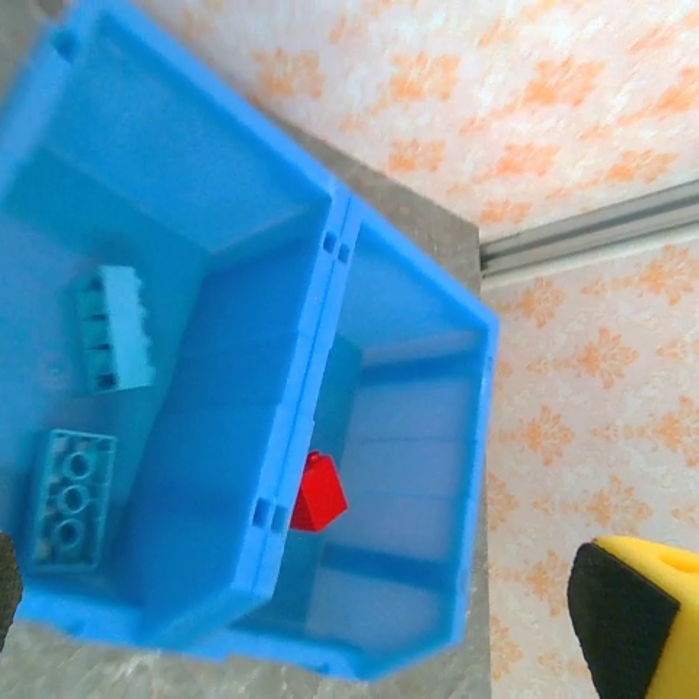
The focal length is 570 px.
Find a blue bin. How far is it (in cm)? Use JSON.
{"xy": [303, 328], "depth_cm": 26.9}
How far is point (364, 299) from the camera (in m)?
0.382
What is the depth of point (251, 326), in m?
0.300
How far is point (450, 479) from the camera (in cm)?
35.2
